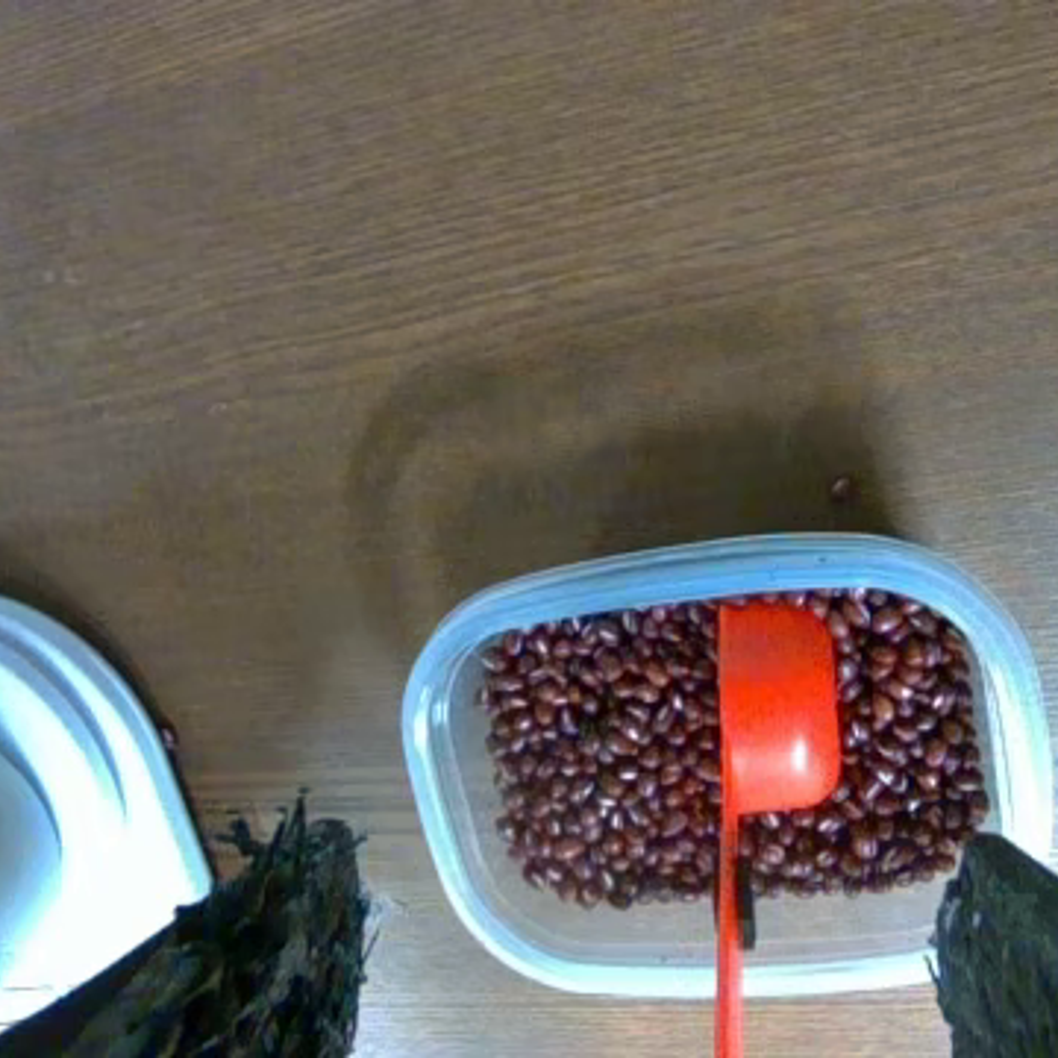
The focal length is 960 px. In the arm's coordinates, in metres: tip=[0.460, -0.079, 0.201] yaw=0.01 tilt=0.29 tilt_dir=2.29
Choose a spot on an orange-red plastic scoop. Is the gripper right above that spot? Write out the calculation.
Orange-red plastic scoop: at (780, 747)
Where the gripper would land: (776, 557)
Gap right in the picture ≈ 0.003 m
Gap up in the picture ≈ -0.049 m
Picture right, in the arm's axes = (cos(yaw), sin(yaw)) = (cos(0.01), sin(0.01)) = (1.000, 0.010)
Picture up, in the arm's axes = (-sin(yaw), cos(yaw)) = (-0.010, 1.000)
Move = gap right × picture right + gap up × picture up = 0.003 × (1.000, 0.010) + (-0.049) × (-0.010, 1.000) = (0.003, -0.049) m
Goal = tip + move = (0.460, -0.079) + (0.003, -0.049) = (0.463, -0.128) m
Distance to move = √(0.003² + (-0.049)²) = 0.049 m
Lined up (within 0.02 m)? 0.049 ≥ 0.02, so no
